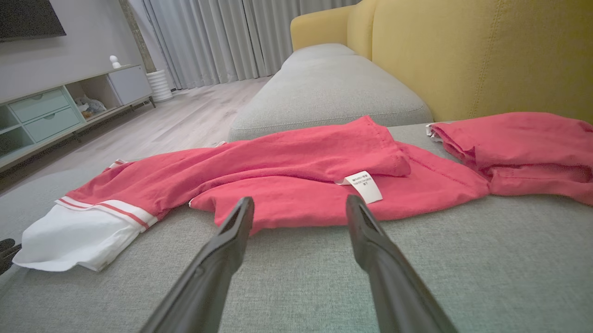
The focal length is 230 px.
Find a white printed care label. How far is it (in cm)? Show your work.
Pixel: (361, 181)
Edge pixels: (349, 176), (382, 198)
Size in pixels = sqrt((382 - 349)**2 + (198 - 176)**2) = 40 px
True size ~ 3.5 cm
Depth = focal length * true size / size in pixels = 230 * 3.5 / 40 = 20.1 cm
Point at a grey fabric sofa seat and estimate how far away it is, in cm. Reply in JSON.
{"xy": [328, 88], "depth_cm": 68.3}
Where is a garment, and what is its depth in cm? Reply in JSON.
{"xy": [280, 168], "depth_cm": 23.7}
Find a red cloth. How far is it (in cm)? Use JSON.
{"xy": [526, 148], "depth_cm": 19.8}
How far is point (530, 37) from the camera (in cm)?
37.8
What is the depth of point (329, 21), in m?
2.343
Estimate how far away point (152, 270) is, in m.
0.187
